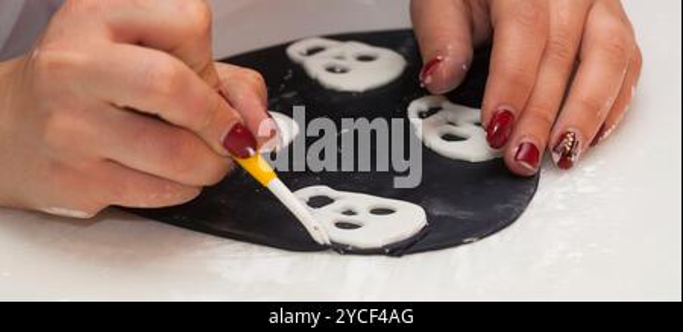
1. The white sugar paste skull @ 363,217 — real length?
Approximately 5.5 centimeters.
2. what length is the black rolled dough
Approximately 17.9 centimeters.
